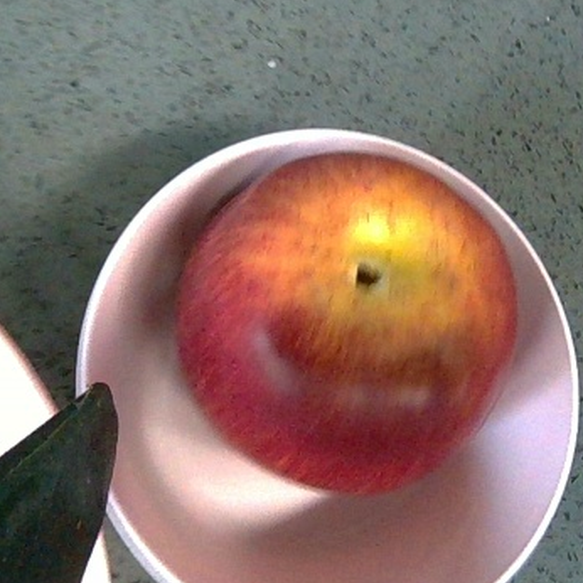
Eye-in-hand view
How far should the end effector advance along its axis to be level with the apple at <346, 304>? 1.4 in
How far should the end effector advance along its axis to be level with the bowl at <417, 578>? 0.7 in
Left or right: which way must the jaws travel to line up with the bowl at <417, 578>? right
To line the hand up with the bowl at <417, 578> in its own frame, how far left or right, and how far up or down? right by 0.5 in and down by 2.5 in
